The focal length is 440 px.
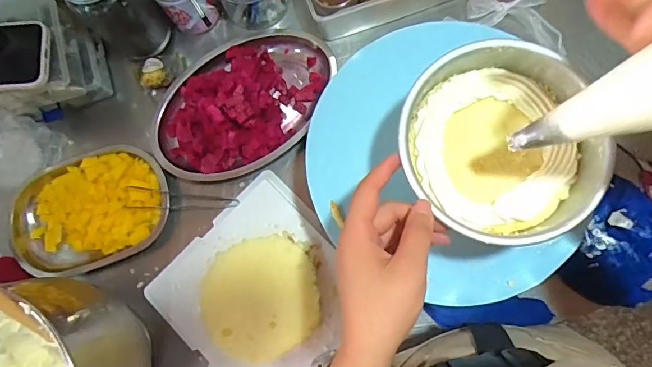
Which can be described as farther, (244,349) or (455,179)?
(244,349)

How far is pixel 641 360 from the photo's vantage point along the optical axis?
126.2cm

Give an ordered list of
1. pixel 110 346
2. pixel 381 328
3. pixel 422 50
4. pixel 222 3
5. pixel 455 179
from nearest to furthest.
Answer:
pixel 381 328 → pixel 455 179 → pixel 110 346 → pixel 422 50 → pixel 222 3

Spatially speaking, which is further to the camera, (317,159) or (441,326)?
(441,326)

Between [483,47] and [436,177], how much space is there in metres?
0.114

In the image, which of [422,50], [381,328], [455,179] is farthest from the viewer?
[422,50]

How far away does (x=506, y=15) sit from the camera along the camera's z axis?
60.1 cm

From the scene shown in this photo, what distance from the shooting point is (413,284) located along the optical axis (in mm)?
308

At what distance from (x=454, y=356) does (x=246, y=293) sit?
26.8cm

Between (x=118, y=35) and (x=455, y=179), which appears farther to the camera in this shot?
(x=118, y=35)

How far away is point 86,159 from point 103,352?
0.951ft

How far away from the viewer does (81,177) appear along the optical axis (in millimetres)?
591

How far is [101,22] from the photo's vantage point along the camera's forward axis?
0.544 meters

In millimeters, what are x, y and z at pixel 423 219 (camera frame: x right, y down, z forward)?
(73, 27, 328)

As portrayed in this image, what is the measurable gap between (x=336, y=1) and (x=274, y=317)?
40.8 cm

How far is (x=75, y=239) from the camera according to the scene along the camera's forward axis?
1.931ft

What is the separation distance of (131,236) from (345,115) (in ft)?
1.090

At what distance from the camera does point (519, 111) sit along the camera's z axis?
1.299 ft

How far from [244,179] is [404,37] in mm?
277

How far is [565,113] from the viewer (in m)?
0.277

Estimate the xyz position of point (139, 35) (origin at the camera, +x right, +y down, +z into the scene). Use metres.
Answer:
(-0.248, -0.197, 0.585)

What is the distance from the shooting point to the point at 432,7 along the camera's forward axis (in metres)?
0.627

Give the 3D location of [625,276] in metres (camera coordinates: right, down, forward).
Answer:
(0.361, 0.113, 0.531)
